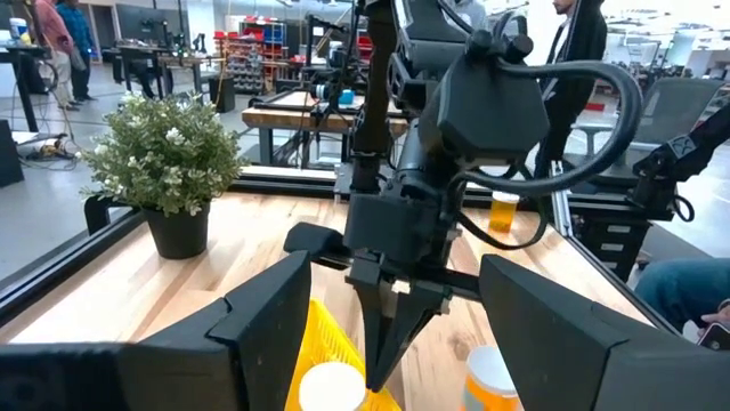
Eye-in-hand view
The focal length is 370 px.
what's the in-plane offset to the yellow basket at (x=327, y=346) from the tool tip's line 5 centimetres to the left; 17 centimetres down
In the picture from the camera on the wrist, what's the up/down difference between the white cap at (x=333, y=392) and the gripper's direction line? 14 centimetres down
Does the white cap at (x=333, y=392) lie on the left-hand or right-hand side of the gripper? Left
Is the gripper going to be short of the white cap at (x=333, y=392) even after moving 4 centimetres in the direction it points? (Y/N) Y
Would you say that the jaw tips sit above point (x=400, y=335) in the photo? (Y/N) Y
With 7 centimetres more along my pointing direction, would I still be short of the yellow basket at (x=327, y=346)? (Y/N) Y
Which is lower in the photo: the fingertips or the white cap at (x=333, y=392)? The white cap at (x=333, y=392)
